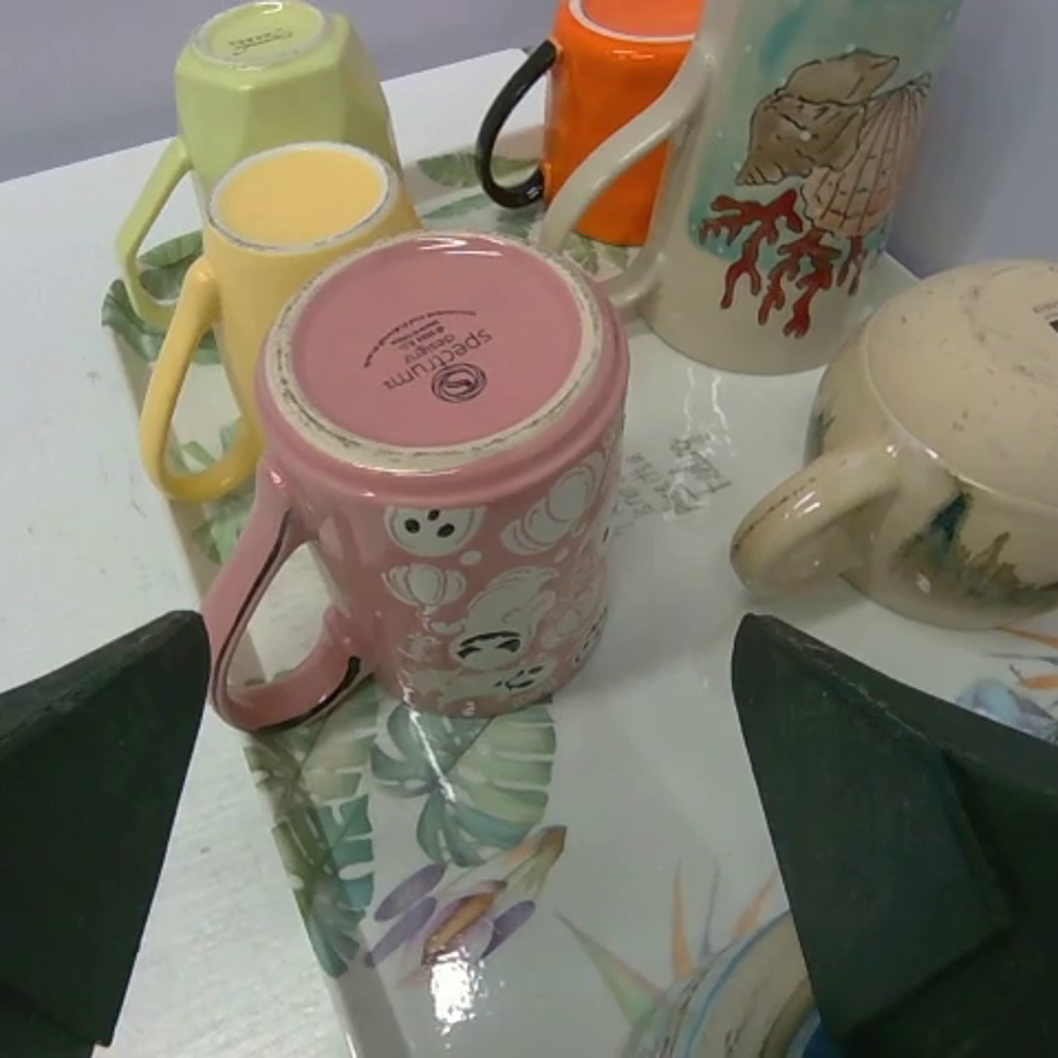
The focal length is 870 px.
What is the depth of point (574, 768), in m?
0.25
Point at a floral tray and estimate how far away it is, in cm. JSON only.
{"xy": [534, 880], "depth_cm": 23.6}
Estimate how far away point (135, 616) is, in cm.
29.5
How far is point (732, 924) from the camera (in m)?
0.23
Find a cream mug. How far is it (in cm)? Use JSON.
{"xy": [1006, 428], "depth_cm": 21.7}
